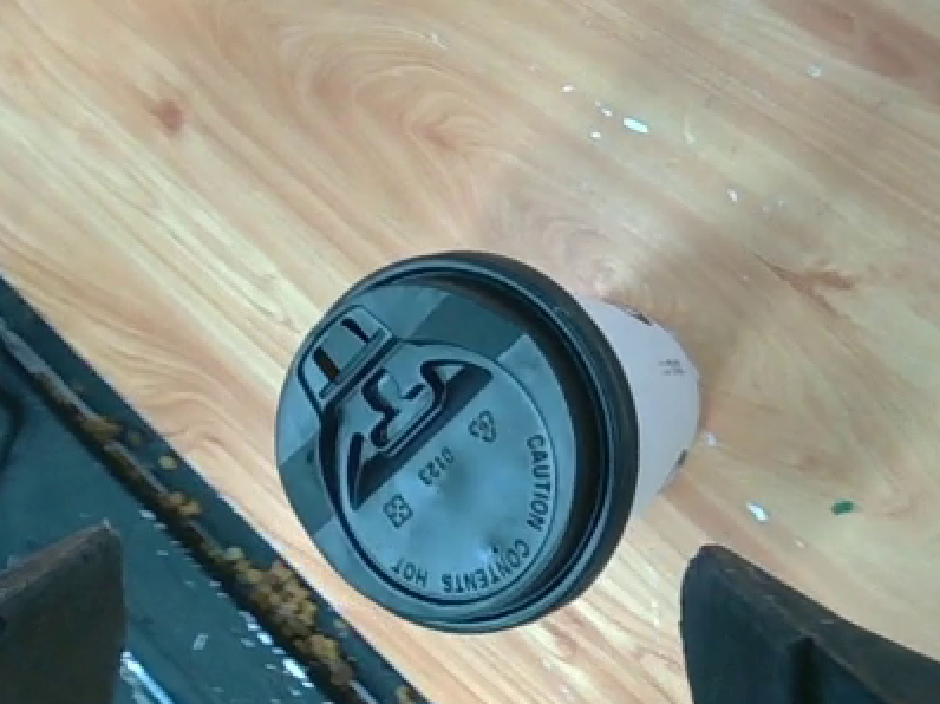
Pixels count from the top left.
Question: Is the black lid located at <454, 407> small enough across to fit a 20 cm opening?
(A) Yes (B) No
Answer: A

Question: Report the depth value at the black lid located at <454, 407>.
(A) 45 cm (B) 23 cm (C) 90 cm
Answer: B

